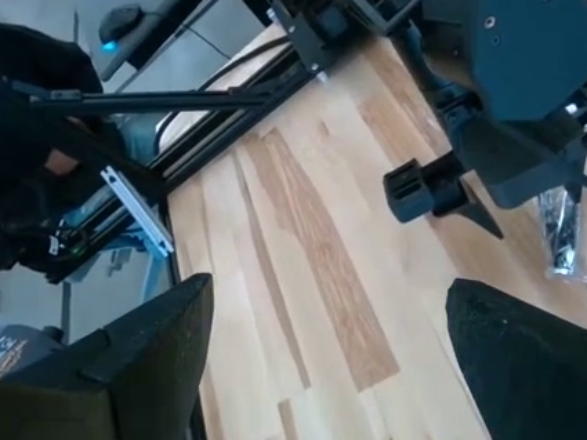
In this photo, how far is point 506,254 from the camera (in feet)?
1.277

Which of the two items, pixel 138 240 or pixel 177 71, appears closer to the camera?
pixel 138 240

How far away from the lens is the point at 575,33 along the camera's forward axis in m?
0.203

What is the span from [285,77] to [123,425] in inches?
23.79

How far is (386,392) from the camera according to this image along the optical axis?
39.9 centimetres

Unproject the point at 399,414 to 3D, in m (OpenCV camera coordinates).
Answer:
(0.091, 0.167, 0.386)

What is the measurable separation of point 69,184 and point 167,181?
44.6 cm

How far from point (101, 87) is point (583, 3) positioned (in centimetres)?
102.8

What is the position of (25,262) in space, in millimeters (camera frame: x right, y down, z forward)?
(-443, 71, 730)

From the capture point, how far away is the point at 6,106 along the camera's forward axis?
1.697 feet

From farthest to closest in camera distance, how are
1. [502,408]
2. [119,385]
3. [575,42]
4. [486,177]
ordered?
[486,177] → [575,42] → [502,408] → [119,385]

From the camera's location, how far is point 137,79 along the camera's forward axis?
0.918 m

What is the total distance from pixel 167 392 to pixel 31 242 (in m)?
0.775

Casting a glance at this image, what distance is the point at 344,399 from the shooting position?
41.9cm

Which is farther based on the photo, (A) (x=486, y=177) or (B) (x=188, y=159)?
(B) (x=188, y=159)

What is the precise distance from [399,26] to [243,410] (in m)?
0.398

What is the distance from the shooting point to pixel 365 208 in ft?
1.609

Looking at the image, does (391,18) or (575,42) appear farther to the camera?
(391,18)

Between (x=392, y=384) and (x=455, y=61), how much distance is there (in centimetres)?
28.7

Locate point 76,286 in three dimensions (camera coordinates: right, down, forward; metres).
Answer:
(-1.105, 0.337, 2.259)

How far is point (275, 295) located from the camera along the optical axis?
20.12 inches

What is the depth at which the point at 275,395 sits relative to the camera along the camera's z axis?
18.10 inches

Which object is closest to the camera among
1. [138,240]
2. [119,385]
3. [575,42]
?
[119,385]
